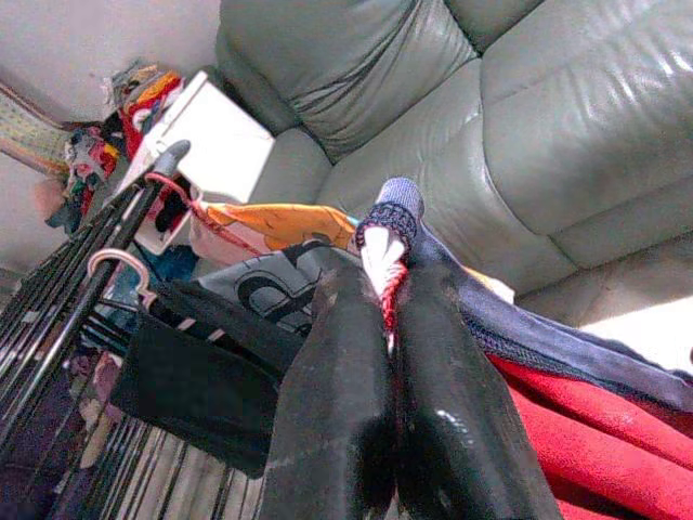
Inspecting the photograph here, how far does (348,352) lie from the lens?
6.3 centimetres

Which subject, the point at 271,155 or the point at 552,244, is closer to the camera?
the point at 552,244

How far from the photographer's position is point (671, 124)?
55.8 centimetres

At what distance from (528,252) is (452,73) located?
0.49 metres

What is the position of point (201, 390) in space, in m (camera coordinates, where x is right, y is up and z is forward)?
(-0.185, -0.165, 0.548)

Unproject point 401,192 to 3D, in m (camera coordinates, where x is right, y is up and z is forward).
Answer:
(0.012, 0.015, 0.097)

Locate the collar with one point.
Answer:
[392,212]

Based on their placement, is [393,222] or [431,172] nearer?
[393,222]

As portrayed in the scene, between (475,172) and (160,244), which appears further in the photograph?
(160,244)

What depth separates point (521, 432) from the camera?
61mm

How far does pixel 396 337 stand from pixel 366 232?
0.03 meters

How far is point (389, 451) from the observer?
0.06m

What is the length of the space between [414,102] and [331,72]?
0.728ft

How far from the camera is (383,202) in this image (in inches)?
3.73

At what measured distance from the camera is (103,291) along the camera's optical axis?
0.48 metres

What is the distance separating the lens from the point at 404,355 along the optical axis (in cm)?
6.7

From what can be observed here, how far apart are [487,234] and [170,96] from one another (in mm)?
1218

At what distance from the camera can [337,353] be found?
63 millimetres
